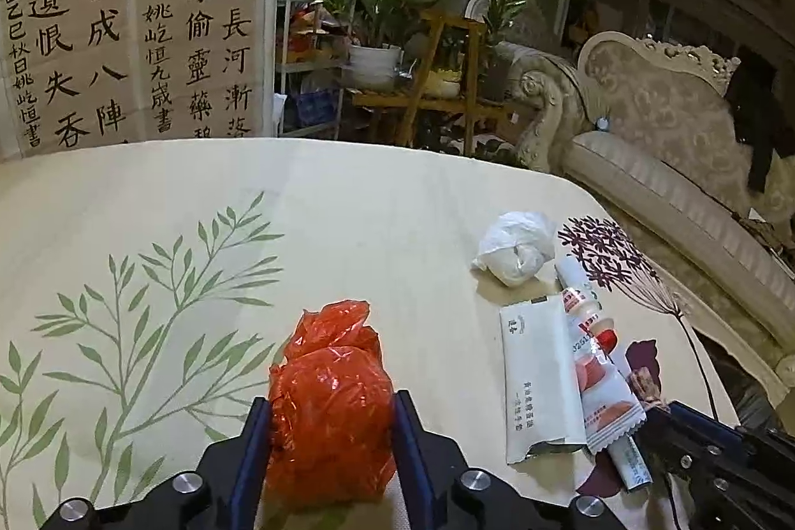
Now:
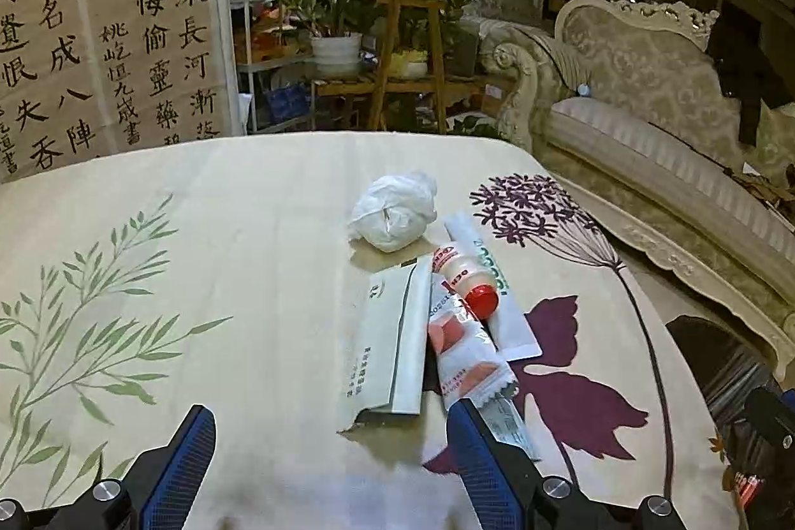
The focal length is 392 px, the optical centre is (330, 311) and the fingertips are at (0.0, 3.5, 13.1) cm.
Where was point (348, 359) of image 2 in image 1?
[505, 392]
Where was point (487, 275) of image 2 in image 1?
[610, 321]
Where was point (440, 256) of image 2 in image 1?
[569, 297]
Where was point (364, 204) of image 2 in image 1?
[496, 237]
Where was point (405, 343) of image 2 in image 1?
[564, 381]
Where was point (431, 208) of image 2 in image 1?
[552, 249]
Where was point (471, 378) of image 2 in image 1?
[609, 414]
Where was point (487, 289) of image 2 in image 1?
[611, 334]
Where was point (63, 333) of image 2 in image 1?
[159, 343]
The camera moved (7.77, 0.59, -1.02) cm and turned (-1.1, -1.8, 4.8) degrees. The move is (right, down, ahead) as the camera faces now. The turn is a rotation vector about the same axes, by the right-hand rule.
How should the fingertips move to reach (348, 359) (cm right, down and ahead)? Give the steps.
Same point in image 1: (505, 392)
Lens distortion: too large to triangulate
Estimated depth: about 17.3 cm
Right of the camera = (x - centre x) * depth / focal length = (348 - 330) * 17.3 / 392 = 0.8 cm
Down from the camera = (y - centre y) * depth / focal length = (359 - 311) * 17.3 / 392 = 2.1 cm
From the fingertips = (right, down, depth) - fingertips = (0.8, 2.1, 17.3) - (0.0, 3.5, 13.1) = (0.8, -1.4, 4.2) cm
Between the fingers? no
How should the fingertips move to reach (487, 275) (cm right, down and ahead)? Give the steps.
Same point in image 1: (610, 321)
Lens distortion: too large to triangulate
Estimated depth: about 17.2 cm
Right of the camera: about 7.3 cm
Down from the camera: about -1.7 cm
From the fingertips = (right, down, depth) - fingertips = (7.3, -1.7, 17.2) - (0.0, 3.5, 13.1) = (7.3, -5.2, 4.1) cm
Between the fingers? no
